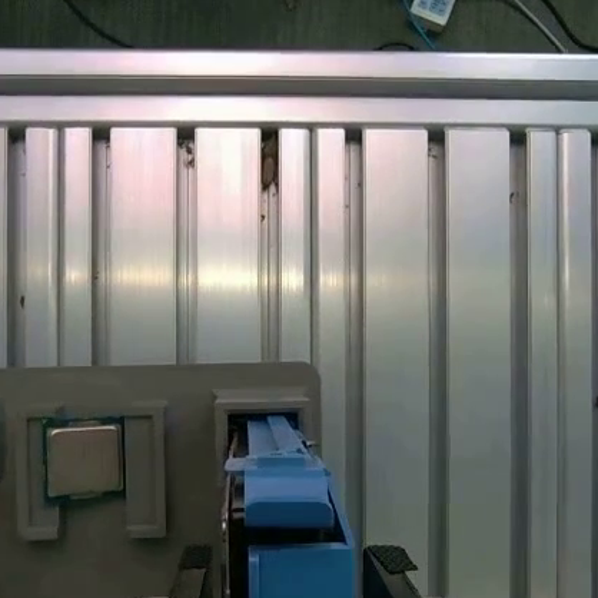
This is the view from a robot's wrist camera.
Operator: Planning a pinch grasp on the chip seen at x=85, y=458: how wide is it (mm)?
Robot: 32 mm
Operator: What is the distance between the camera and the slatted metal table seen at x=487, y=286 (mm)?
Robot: 272 mm
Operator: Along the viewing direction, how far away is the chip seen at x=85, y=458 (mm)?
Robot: 249 mm
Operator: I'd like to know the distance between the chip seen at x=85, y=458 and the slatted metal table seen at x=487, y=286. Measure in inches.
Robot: 8.0 in
